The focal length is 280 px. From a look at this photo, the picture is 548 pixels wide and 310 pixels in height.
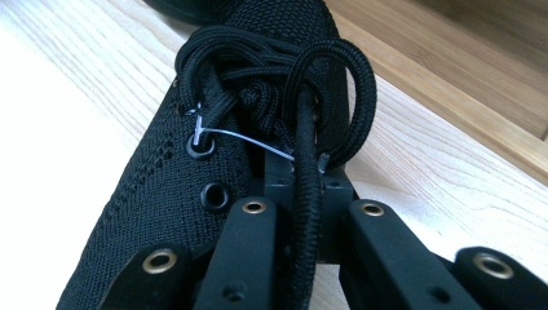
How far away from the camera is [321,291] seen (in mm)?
147

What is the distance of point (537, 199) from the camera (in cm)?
17.2

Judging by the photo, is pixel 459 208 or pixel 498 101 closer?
pixel 459 208

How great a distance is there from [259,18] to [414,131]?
0.13 metres

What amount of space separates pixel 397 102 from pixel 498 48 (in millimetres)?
99

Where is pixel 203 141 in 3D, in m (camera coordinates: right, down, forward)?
(-0.024, -0.005, 0.097)

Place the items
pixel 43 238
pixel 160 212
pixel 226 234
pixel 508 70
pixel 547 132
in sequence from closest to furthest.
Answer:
pixel 226 234 → pixel 160 212 → pixel 43 238 → pixel 547 132 → pixel 508 70

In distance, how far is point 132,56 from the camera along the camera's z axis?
0.21 meters

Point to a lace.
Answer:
[309,194]

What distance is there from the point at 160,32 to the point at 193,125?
0.16m

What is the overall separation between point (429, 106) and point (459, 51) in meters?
0.06

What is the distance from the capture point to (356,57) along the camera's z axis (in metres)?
0.08

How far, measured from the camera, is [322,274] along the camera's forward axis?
150 mm

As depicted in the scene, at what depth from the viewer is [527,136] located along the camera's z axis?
178mm

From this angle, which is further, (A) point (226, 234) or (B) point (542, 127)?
(B) point (542, 127)

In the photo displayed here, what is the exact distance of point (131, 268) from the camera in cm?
5.5

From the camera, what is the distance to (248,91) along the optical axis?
10.0 centimetres

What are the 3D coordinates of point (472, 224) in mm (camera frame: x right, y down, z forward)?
(118, 41, 165)
